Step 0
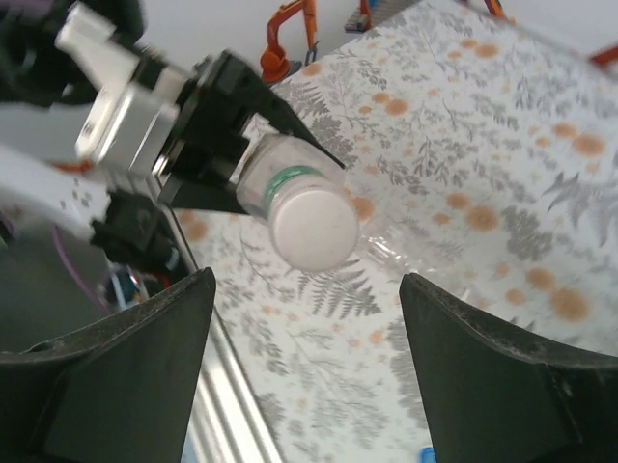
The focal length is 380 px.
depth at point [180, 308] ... 11.0cm
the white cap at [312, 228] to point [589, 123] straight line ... 59.1cm
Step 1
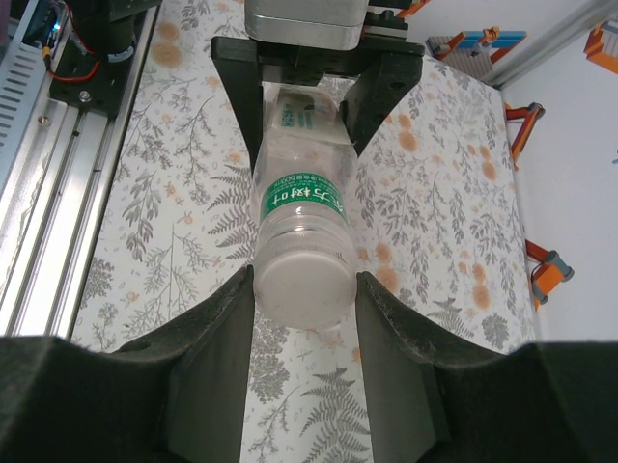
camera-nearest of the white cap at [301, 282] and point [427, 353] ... point [427, 353]
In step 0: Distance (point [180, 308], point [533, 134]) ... 61.8cm
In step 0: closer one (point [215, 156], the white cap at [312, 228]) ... the white cap at [312, 228]
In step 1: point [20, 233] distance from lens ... 37.5cm
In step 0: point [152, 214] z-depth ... 51.6cm
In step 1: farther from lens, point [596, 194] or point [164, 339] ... point [596, 194]
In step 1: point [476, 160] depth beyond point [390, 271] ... 17.7cm
